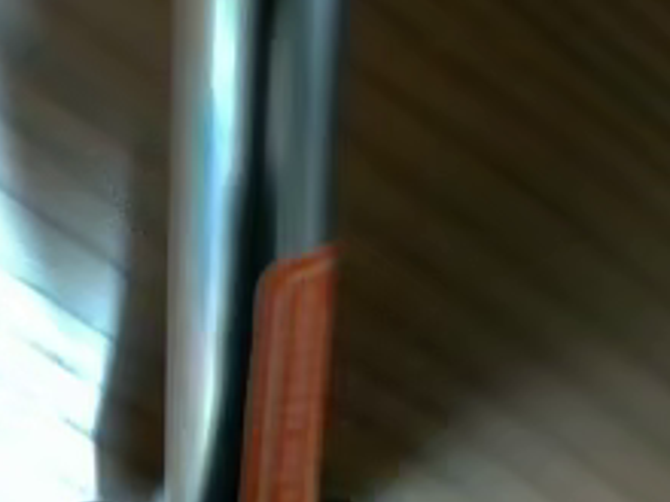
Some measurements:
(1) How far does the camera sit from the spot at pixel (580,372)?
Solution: Approx. 9.5 centimetres
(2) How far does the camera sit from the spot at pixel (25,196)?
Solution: Approx. 8.5 centimetres
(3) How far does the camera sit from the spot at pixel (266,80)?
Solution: Approx. 7.2 centimetres
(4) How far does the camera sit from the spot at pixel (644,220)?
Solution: Approx. 8.7 centimetres
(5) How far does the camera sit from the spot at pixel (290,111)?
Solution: Approx. 7.3 centimetres
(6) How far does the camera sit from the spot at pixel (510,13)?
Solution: Approx. 7.8 centimetres
